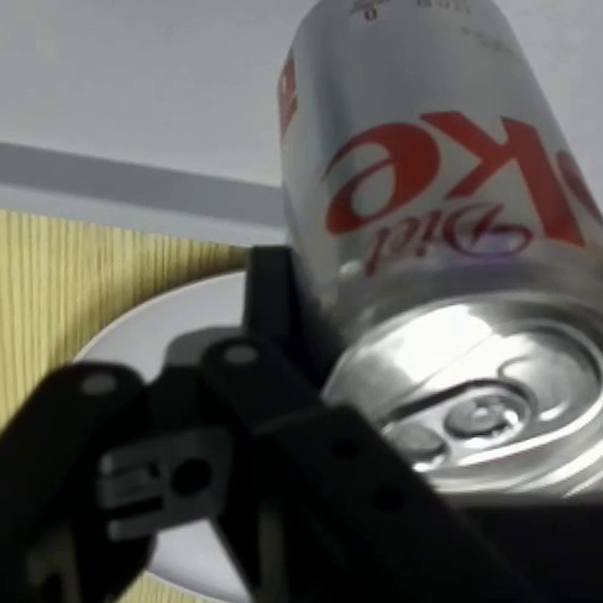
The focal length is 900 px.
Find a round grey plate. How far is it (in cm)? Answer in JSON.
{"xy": [193, 567], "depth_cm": 49.6}
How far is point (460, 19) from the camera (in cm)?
18.0
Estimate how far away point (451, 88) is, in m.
0.160
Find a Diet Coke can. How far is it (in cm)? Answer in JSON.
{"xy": [467, 283], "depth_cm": 12.6}
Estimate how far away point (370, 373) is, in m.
0.131
